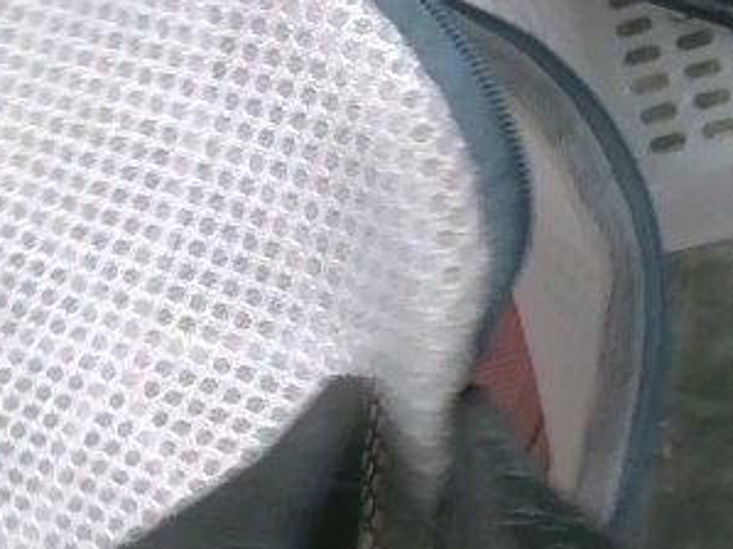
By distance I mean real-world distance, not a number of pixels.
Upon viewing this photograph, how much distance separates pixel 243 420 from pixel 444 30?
65mm

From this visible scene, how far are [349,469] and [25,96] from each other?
95 millimetres

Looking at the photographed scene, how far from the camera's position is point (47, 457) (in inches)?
7.02

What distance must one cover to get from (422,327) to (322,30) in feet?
0.15

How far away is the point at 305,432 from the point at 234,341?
0.04 m

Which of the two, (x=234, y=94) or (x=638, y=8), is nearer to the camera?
(x=234, y=94)

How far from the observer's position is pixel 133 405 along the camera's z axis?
172 mm

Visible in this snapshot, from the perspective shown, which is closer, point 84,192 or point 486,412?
point 486,412

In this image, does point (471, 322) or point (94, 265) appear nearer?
point (471, 322)

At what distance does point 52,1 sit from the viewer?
17.5 centimetres

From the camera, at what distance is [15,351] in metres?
0.18

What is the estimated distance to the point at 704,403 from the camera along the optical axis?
0.968ft

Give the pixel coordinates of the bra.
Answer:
[513,383]

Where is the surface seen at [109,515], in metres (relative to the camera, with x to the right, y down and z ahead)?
(-0.041, 0.039, 0.175)

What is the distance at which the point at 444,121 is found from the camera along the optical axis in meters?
0.13

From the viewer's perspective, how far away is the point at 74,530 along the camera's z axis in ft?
0.58

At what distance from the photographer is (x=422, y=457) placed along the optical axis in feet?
0.44

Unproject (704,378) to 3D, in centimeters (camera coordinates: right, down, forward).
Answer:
(9.7, 3.0, 29.7)
